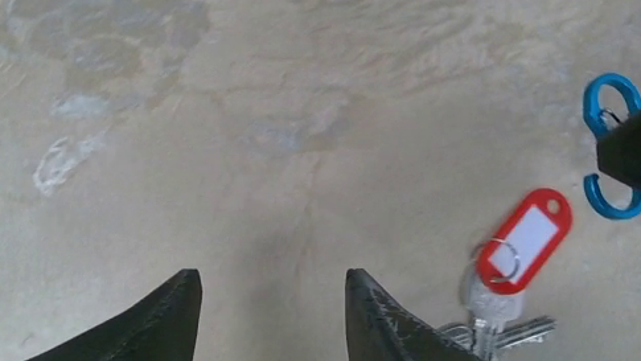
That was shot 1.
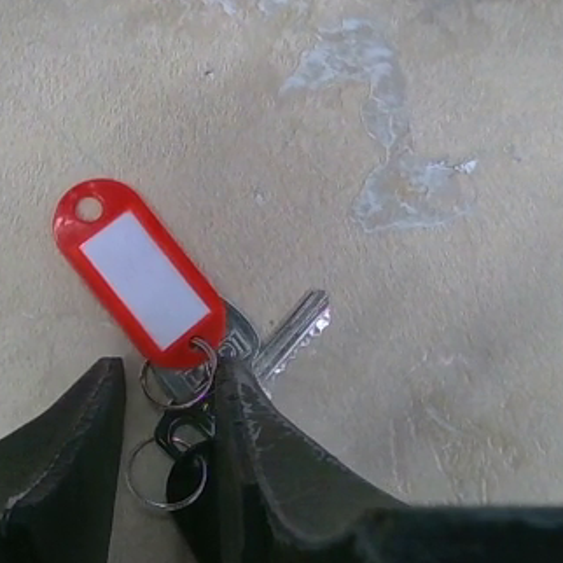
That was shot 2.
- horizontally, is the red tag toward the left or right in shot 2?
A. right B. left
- B
